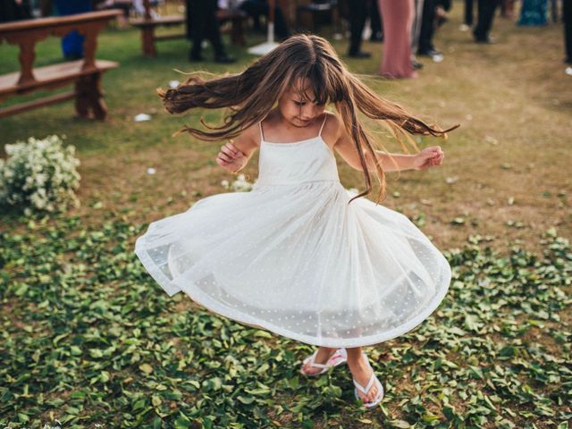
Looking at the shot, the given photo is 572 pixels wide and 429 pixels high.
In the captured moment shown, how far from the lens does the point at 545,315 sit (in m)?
3.45

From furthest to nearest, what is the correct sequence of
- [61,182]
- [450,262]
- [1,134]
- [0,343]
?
[1,134], [61,182], [450,262], [0,343]

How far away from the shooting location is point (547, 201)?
4.84 meters

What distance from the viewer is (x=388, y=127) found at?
2789 mm

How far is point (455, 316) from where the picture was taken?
137 inches

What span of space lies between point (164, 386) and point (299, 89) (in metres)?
1.71

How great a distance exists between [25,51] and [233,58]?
478 centimetres

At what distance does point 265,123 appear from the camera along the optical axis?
2693 mm

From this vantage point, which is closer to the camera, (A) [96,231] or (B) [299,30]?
(A) [96,231]

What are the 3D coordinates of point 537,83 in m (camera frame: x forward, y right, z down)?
(8.48, 3.70, -1.93)

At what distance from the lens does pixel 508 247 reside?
420 cm

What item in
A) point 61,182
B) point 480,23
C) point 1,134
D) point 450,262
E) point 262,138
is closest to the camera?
point 262,138

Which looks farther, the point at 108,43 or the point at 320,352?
the point at 108,43

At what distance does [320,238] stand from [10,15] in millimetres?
11553

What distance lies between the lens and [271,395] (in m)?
2.96

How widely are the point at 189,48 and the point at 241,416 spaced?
9.99m

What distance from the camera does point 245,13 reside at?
38.4 ft

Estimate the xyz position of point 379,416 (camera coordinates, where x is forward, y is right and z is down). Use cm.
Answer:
(279, 45, 98)

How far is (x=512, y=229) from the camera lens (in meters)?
4.45

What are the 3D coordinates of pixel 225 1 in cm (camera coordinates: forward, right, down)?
(1292, -135, -478)

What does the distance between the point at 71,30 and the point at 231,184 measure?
291 centimetres

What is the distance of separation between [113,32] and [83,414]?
12.7 meters

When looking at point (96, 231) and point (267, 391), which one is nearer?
point (267, 391)
